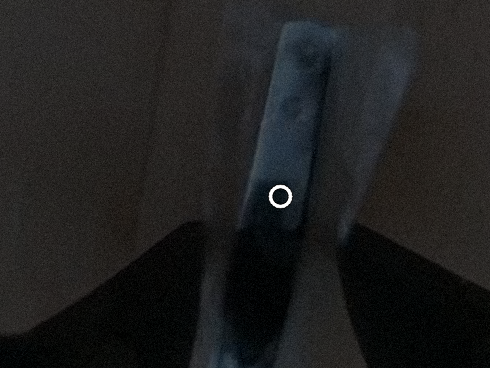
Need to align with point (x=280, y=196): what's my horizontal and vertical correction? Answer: Right: 0.000 meters / up: 0.016 meters.
